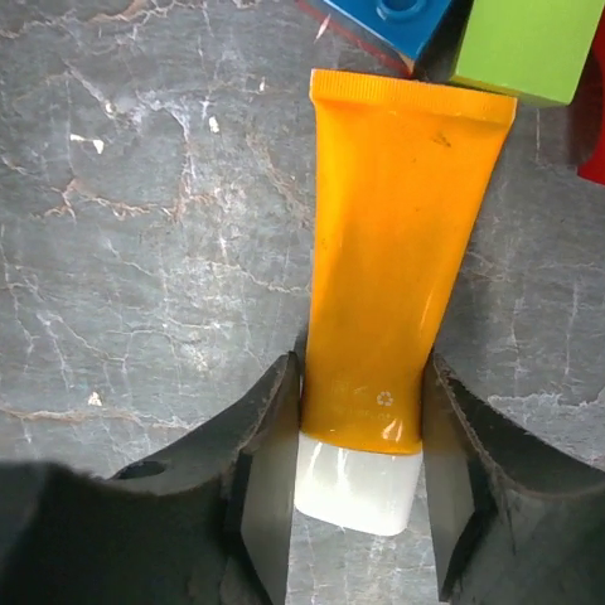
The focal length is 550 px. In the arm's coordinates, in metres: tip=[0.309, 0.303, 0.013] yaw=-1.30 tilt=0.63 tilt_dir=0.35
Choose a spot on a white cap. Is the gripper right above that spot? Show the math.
White cap: at (357, 484)
Where the gripper would land: (362, 365)
Offset right in the image ≈ 0.000 m
Offset up in the image ≈ -0.028 m
Image right, in the arm's axes = (cos(yaw), sin(yaw)) = (cos(-1.30), sin(-1.30)) = (0.267, -0.964)
Image up, in the arm's axes = (-sin(yaw), cos(yaw)) = (0.964, 0.267)
Move = offset right × image right + offset up × image up = 0.000 × (0.267, -0.964) + (-0.028) × (0.964, 0.267) = (-0.027, -0.007) m
New position = tip + move = (0.309, 0.303) + (-0.027, -0.007) = (0.282, 0.296) m
Distance to move = √((-0.027)² + (-0.007)²) = 0.028 m
Lined up (within 0.02 m)? 0.028 ≥ 0.02, so no
